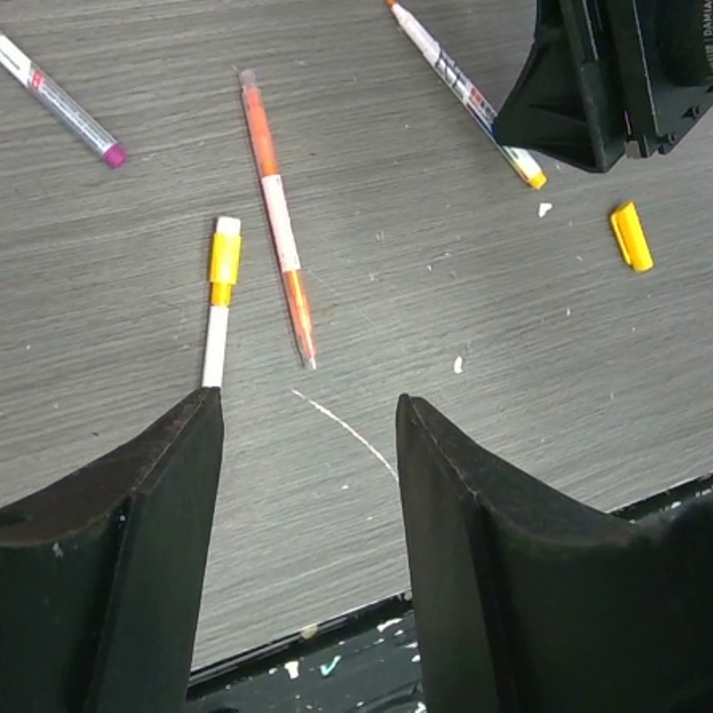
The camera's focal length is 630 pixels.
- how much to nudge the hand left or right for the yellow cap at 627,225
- That's 18.8cm to the right.
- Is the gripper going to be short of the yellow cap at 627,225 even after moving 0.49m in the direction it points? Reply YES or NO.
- NO.
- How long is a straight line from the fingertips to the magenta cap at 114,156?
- Around 19.7cm to the magenta cap at 114,156.
